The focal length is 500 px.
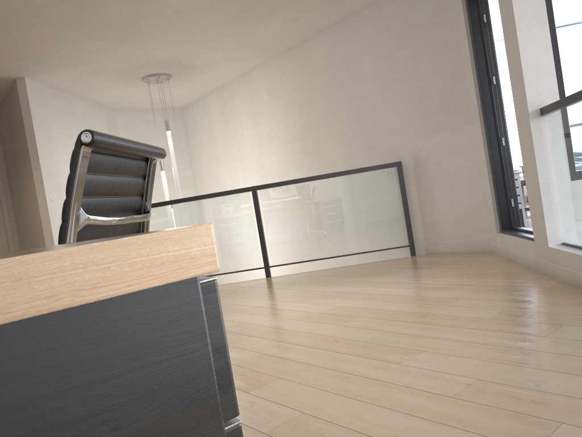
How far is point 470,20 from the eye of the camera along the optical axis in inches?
171

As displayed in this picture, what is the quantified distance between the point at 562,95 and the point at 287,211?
9.47 feet

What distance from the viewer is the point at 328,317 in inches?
126

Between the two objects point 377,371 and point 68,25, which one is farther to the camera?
point 68,25

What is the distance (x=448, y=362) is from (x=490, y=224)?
2828 millimetres

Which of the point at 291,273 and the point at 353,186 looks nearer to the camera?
the point at 353,186

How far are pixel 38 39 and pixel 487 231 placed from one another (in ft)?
15.2

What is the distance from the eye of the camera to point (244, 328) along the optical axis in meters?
3.28

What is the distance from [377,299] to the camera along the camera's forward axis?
3.49 m

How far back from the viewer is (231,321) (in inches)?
141

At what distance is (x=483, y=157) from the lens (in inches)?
176

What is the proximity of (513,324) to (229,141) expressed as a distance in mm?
6018

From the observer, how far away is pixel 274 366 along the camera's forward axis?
7.87ft

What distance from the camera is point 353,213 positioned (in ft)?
17.6

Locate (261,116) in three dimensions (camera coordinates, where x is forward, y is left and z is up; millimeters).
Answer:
(7122, 414, 1434)

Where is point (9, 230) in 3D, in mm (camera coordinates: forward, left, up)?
(7047, 3929, -171)

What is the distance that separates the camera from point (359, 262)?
6.05m

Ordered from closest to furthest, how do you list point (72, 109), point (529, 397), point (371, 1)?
point (529, 397), point (371, 1), point (72, 109)

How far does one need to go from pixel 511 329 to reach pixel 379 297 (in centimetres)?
124

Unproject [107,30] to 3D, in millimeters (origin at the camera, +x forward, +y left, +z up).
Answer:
(4902, 1783, 1827)

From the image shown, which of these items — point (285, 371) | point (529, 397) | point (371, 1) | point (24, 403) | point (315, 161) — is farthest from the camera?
point (315, 161)

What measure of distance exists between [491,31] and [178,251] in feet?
15.1

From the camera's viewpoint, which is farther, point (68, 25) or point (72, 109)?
point (72, 109)
